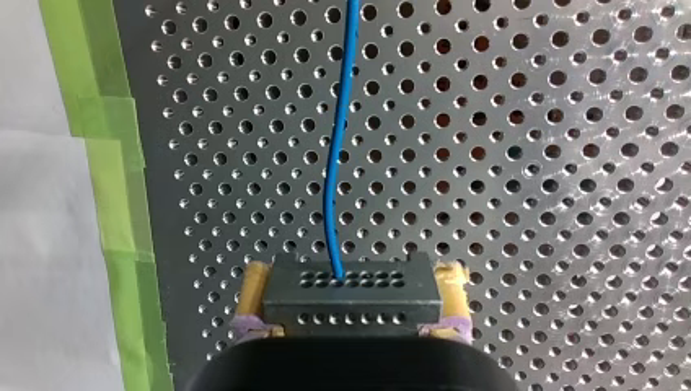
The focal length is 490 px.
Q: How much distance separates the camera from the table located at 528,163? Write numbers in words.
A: twenty-eight centimetres
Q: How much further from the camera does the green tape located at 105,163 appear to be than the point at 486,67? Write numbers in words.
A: six centimetres
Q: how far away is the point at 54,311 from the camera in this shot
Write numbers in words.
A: thirty-nine centimetres
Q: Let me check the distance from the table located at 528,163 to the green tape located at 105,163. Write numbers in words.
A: twenty-seven centimetres
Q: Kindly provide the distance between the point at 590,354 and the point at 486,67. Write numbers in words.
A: nineteen centimetres
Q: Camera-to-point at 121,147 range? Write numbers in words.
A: thirty-three centimetres
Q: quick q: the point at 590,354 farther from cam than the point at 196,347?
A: no
